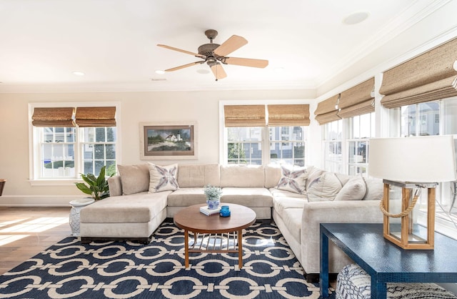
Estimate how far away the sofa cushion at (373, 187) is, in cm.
229.9
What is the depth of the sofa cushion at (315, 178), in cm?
374.4
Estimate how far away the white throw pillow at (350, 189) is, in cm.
230.7
